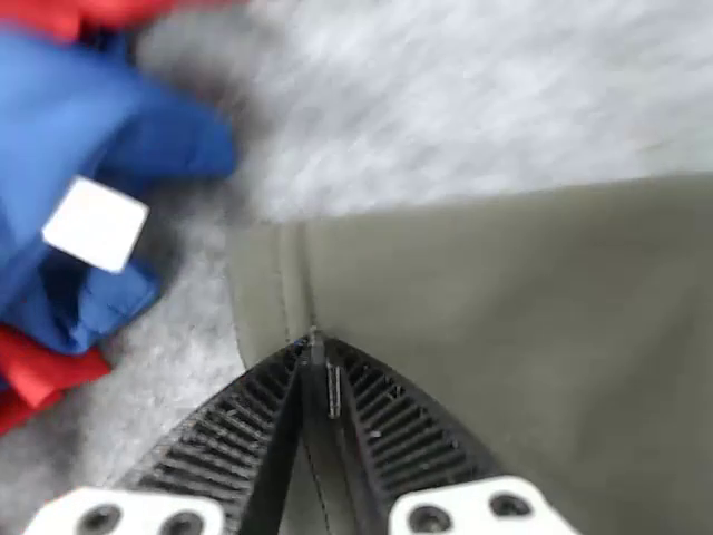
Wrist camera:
> How far are point (560, 421) and point (25, 18) from each other?
A: 16.3 centimetres B: 29.6 centimetres
A
> What is the distance between point (618, 213) and point (109, 282), measured point to point?
A: 42.9 centimetres B: 22.9 centimetres C: 12.2 centimetres
C
> Estimate the camera's range to point (267, 323).
A: 12.7 centimetres B: 8.1 centimetres
A
> How far off is point (334, 508) from whoever took this picture?
A: 12.1 centimetres B: 17.8 centimetres
A
> Report the depth value at point (168, 290).
A: 24.1 centimetres B: 7.3 centimetres C: 4.0 centimetres D: 13.3 centimetres
D
> Report the point-to-point distance between point (334, 508) and point (267, 323).
A: 1.0 centimetres B: 2.2 centimetres C: 4.7 centimetres
C
> Camera-to-point (560, 421) range?
A: 4.4 centimetres B: 12.1 centimetres C: 7.3 centimetres D: 2.6 centimetres
B
> Find the distance between point (109, 282) and the camera.
A: 6.5 centimetres B: 11.9 centimetres C: 3.5 centimetres
B
